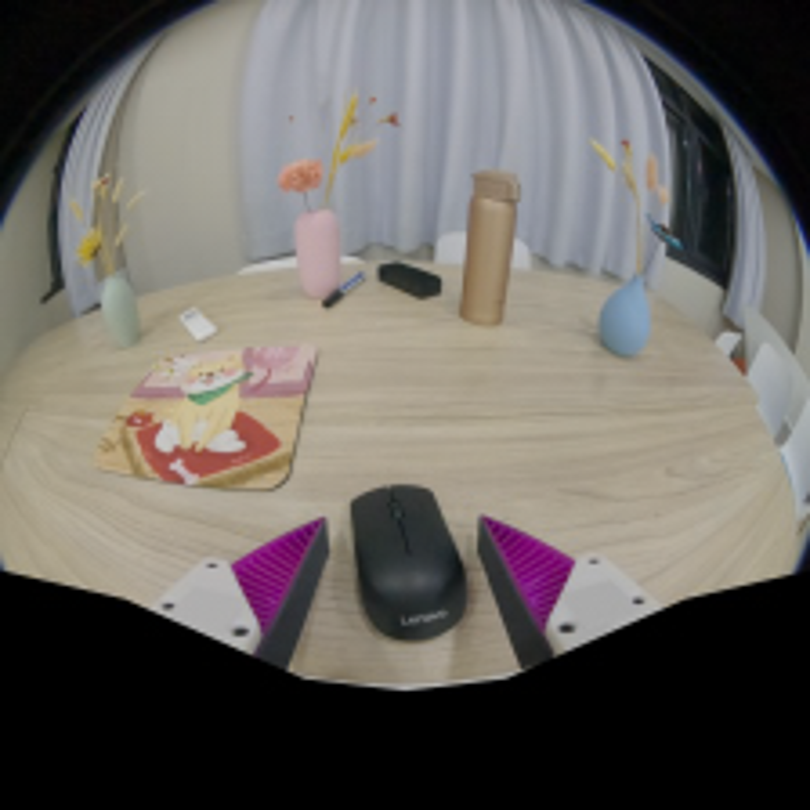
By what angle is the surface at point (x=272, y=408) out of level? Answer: 1°
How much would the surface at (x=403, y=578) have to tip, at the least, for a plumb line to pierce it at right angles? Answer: 7°
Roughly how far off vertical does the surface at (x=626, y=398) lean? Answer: 90°
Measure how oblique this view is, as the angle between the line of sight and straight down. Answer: 49°
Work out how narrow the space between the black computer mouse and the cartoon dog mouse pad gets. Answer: 6.7 cm
